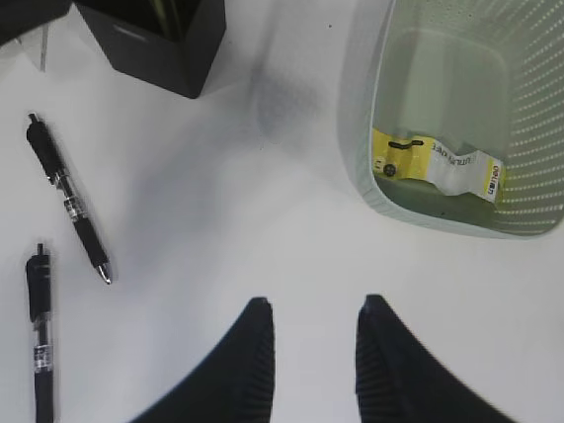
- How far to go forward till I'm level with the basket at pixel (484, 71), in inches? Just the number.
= 14.0
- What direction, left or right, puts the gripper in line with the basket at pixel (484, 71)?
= right
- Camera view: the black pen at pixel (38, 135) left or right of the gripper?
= left
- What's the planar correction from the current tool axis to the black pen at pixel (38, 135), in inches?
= left 8.2, then down 1.3
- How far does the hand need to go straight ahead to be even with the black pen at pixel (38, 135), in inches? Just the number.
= 10.8
